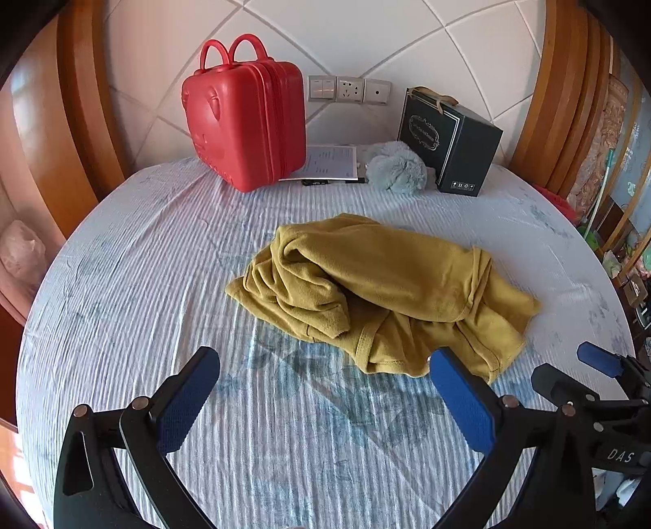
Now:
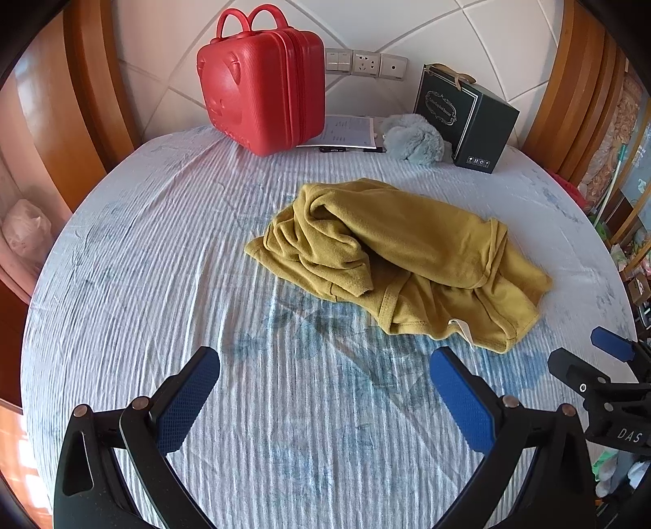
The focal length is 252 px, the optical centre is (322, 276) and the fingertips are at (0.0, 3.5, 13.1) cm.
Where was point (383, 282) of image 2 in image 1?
[360, 321]
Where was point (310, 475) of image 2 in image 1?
[291, 507]
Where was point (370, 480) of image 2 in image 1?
[350, 512]
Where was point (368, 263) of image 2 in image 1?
[345, 303]
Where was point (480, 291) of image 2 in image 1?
[462, 323]
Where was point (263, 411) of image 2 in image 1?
[244, 447]
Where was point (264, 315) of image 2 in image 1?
[244, 356]
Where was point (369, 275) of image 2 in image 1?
[345, 316]
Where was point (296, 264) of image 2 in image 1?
[274, 305]
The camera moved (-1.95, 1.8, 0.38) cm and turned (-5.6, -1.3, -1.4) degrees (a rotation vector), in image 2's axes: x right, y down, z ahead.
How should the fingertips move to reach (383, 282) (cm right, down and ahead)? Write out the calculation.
In image 1: (360, 321)
Lens distortion: too large to triangulate
Depth ~ 27.4 cm
Right of the camera = (x - centre x) * depth / focal length = (383 - 322) * 27.4 / 252 = 6.6 cm
Down from the camera = (y - centre y) * depth / focal length = (282 - 276) * 27.4 / 252 = 0.7 cm
From the fingertips = (right, down, depth) - fingertips = (6.6, 0.7, 27.4) - (0.0, 3.5, 13.1) = (6.6, -2.8, 14.3) cm
Would closing now pinch that exact spot? no
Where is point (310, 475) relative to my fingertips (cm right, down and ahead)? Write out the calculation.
In image 1: (291, 507)
Lens distortion: too large to triangulate
Depth ~ 17.4 cm
Right of the camera ~ -1.1 cm
Down from the camera ~ 17.8 cm
From the fingertips = (right, down, depth) - fingertips = (-1.1, 17.8, 17.4) - (0.0, 3.5, 13.1) = (-1.1, 14.3, 4.3) cm
Would closing now pinch that exact spot? no
